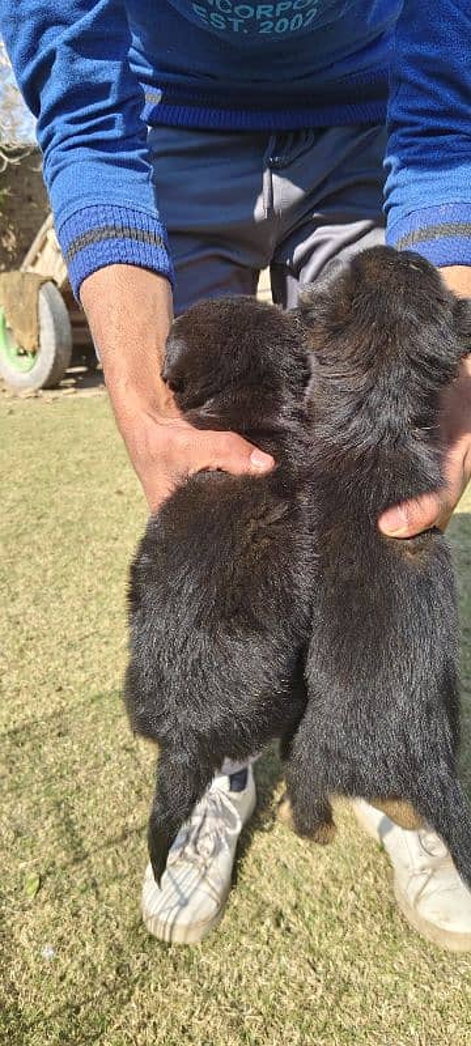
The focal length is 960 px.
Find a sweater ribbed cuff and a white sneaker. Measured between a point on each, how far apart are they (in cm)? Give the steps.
Sweater ribbed cuff: pixel (111, 241), depth ≈ 91.0 cm
White sneaker: pixel (199, 866), depth ≈ 108.7 cm
Offset across the image ≈ 66.0 cm
Depth offset = 108.7 - 91.0 = 17.7 cm
Straight-line distance = sqrt(offset across the image^2 + depth offset^2) = sqrt(66.0^2 + 17.7^2) = 68.3 cm
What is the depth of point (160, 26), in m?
1.018
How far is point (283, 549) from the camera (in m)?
0.777
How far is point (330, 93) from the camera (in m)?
1.060
